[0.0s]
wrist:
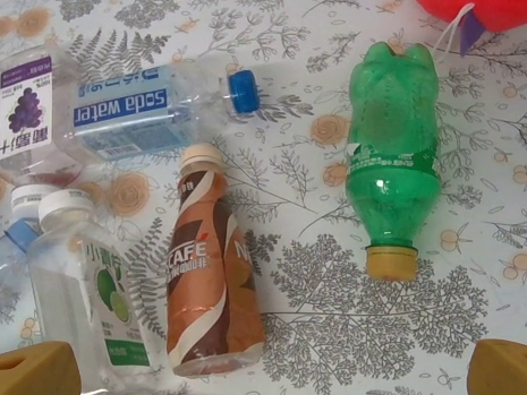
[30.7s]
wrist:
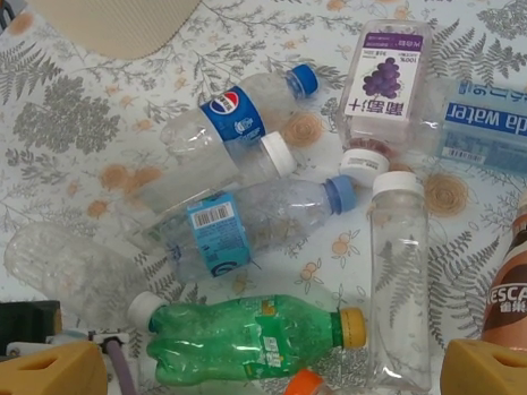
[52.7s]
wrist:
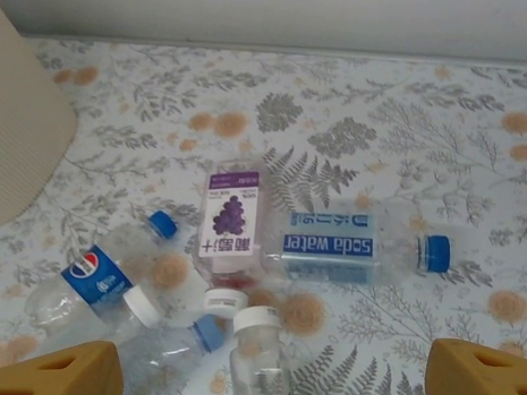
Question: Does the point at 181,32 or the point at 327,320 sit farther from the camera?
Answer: point at 181,32

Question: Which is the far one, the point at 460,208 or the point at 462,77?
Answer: point at 462,77

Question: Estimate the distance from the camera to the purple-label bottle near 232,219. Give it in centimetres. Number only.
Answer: 43.0

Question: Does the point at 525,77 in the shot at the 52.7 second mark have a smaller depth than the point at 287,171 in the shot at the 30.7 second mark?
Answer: no

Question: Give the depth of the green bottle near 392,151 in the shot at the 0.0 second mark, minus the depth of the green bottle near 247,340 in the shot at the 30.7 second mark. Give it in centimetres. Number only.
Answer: -4.6

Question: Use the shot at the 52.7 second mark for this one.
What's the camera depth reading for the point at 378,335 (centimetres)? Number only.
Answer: 38.6

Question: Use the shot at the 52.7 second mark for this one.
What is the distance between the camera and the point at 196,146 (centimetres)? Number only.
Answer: 54.3

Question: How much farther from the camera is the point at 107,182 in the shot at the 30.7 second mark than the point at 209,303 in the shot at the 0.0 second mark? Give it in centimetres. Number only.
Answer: 21.7

